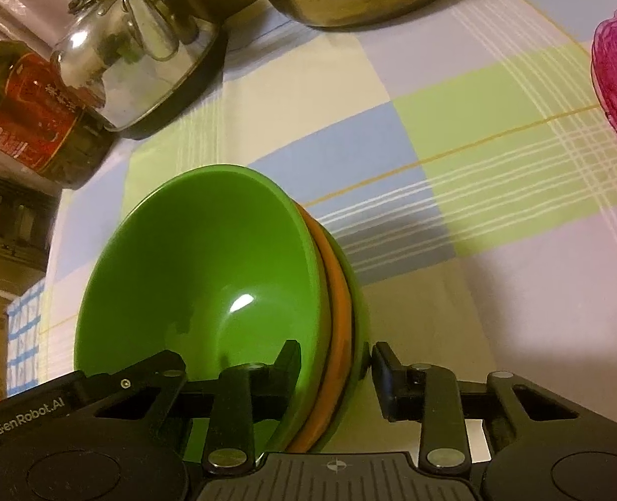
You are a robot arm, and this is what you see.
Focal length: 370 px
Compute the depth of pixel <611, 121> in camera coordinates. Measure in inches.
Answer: I'd say 6.0in.
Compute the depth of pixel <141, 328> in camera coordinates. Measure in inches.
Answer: I'd say 7.2in.
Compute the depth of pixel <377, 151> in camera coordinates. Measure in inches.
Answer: I'd say 10.7in.
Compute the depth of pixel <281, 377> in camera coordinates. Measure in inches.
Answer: I'd say 4.1in.
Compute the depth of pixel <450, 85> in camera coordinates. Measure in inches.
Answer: I'd say 10.2in.
